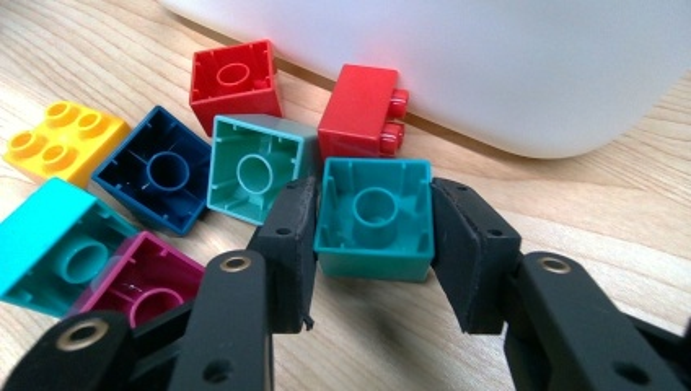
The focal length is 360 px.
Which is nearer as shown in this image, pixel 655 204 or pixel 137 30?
pixel 655 204

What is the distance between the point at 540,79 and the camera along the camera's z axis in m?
0.10

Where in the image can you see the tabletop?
(620,237)

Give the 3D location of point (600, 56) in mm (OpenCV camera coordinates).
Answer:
(62, -34, 85)

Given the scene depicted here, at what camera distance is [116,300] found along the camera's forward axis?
0.09 m

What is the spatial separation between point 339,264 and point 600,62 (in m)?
0.08

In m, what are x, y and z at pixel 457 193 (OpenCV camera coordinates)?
(0.027, -0.001, 0.085)

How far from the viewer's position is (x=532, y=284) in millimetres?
63

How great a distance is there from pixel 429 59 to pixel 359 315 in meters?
0.08

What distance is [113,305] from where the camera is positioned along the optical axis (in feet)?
0.29

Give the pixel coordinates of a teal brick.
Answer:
(375,219)

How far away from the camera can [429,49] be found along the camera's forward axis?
0.11 meters

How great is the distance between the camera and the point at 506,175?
128 millimetres

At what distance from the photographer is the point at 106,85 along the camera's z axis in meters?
0.17

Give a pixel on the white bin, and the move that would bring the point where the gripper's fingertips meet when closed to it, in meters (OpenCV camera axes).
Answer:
[504, 65], offset (0.035, -0.042, -0.015)

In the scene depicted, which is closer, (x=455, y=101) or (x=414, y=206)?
(x=414, y=206)

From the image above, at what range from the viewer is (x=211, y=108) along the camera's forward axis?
0.423 ft

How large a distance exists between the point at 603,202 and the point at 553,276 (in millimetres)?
76

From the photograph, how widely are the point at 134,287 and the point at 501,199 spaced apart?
0.12 metres

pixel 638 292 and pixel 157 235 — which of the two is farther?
pixel 157 235
